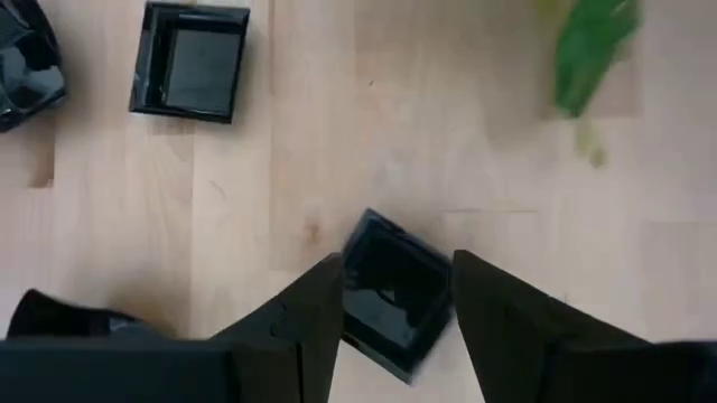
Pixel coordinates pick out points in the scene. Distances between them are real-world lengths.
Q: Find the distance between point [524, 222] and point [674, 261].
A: about 7.1cm
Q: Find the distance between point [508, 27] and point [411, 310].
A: about 15.3cm
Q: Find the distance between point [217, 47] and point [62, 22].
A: about 11.1cm
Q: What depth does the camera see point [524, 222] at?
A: about 18.3cm
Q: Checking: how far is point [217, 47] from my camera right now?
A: about 20.4cm
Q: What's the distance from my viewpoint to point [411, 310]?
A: about 18.1cm
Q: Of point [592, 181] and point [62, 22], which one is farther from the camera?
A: point [62, 22]
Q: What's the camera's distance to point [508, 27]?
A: about 18.7cm
